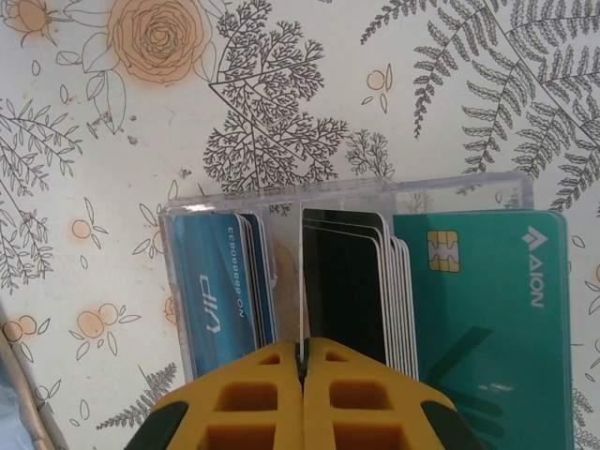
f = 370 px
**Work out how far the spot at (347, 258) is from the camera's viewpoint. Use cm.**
Approx. 10 centimetres.

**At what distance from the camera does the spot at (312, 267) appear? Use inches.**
Approx. 5 inches.

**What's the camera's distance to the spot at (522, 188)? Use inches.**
Approx. 6 inches.

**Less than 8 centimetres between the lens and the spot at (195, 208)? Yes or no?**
No.

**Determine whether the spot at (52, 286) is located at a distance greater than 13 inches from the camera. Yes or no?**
No.

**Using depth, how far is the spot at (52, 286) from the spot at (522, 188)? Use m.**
Approx. 0.21 metres.

